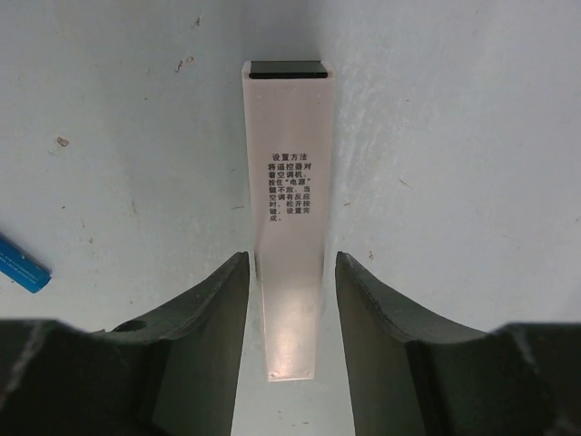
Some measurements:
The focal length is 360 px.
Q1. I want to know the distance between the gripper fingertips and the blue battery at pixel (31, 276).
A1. 124 millimeters away.

